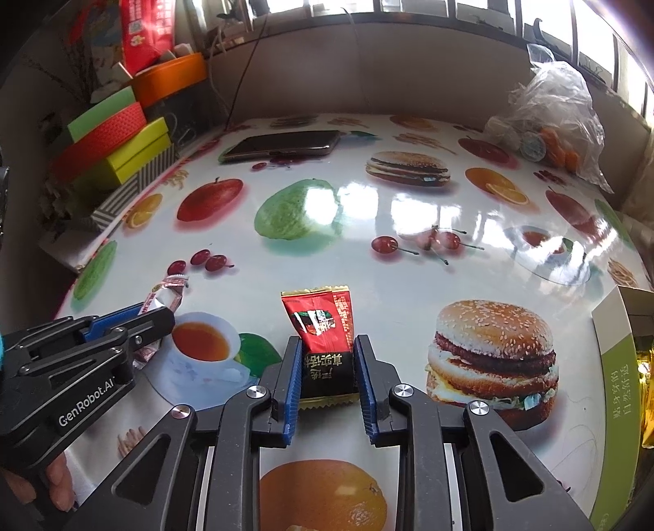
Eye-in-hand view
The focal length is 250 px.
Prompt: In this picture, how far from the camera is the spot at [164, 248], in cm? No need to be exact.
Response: 21 cm

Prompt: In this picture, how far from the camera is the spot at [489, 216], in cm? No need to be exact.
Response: 19 cm

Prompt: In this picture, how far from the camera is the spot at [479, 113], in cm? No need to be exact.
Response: 33 cm

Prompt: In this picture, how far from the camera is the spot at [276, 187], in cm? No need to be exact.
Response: 25 cm

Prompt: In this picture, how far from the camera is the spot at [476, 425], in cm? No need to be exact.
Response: 6 cm

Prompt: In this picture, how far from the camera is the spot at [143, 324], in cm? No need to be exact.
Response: 12 cm

